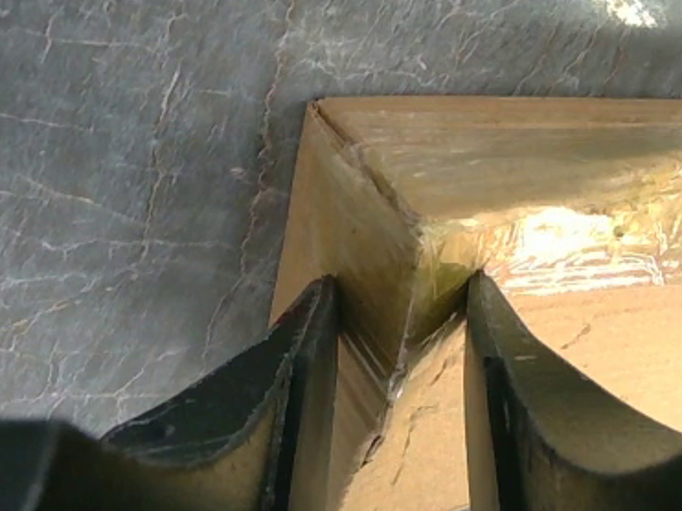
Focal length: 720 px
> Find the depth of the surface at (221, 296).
17.7cm.
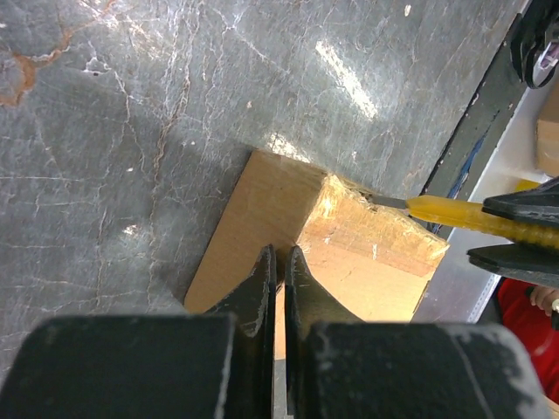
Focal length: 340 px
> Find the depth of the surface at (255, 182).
16.4cm.
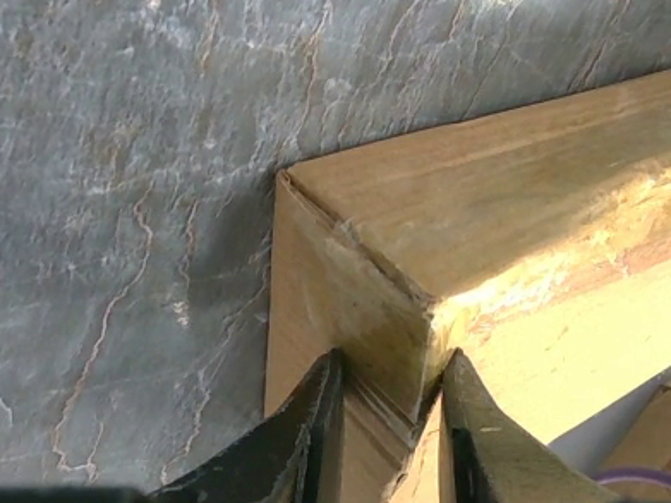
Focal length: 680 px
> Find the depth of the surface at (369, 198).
13.2cm.
